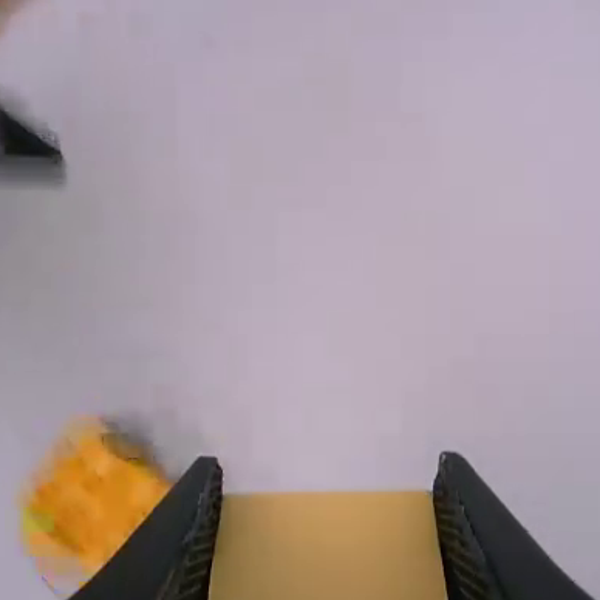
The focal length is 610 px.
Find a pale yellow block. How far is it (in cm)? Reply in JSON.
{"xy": [311, 560], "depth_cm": 8.0}
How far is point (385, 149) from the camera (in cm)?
33.8
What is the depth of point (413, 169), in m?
0.331
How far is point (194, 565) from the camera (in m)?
0.072
